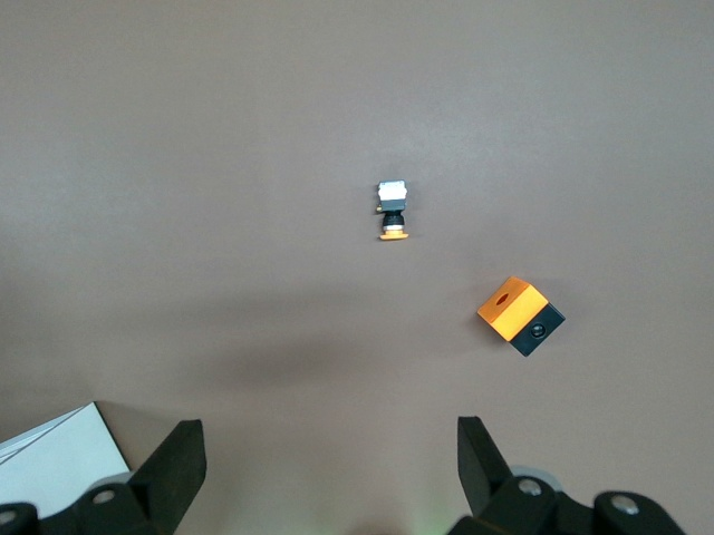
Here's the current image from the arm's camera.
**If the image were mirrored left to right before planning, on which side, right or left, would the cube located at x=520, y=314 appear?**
left

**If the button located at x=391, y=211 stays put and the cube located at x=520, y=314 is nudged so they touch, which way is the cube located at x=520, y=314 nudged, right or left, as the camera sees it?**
left

